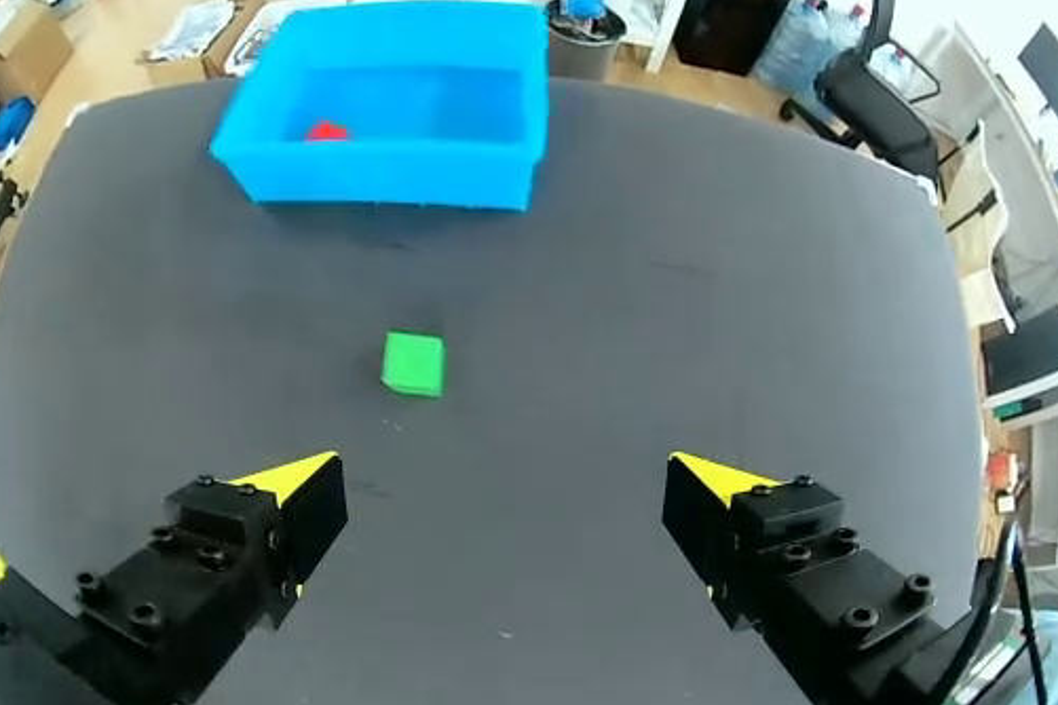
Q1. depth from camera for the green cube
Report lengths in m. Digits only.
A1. 0.24

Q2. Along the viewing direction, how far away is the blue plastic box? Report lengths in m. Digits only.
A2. 0.35

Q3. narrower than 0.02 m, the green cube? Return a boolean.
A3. False

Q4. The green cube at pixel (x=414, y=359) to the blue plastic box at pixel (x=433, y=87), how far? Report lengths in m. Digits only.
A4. 0.24

